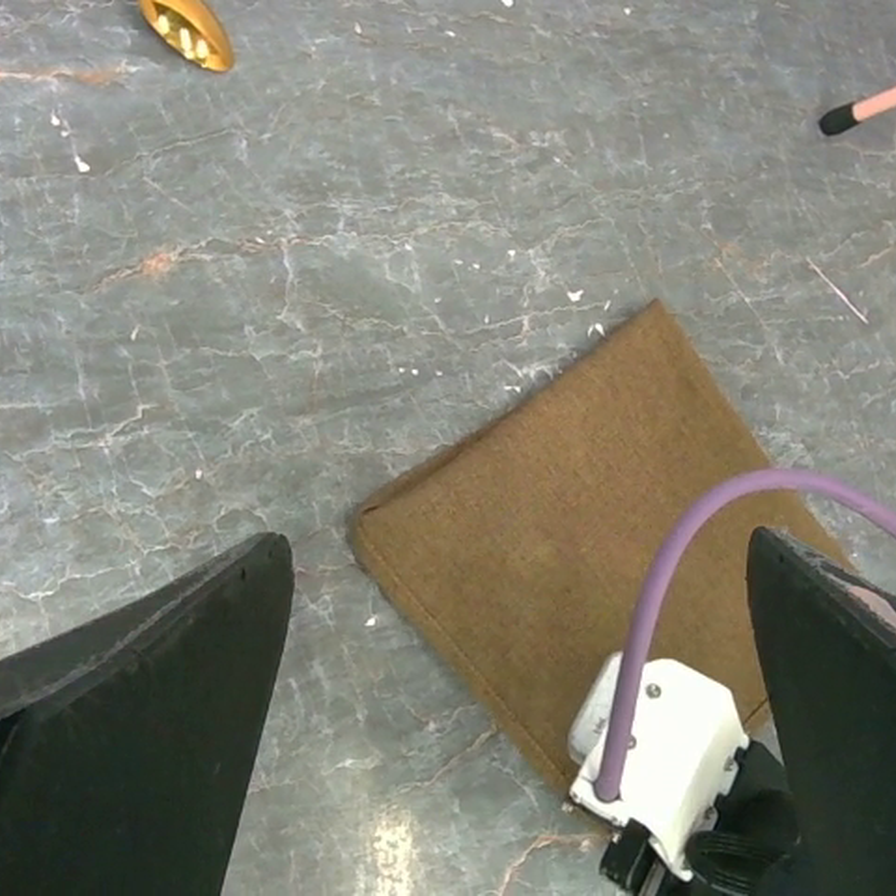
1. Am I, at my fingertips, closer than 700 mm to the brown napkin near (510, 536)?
Yes
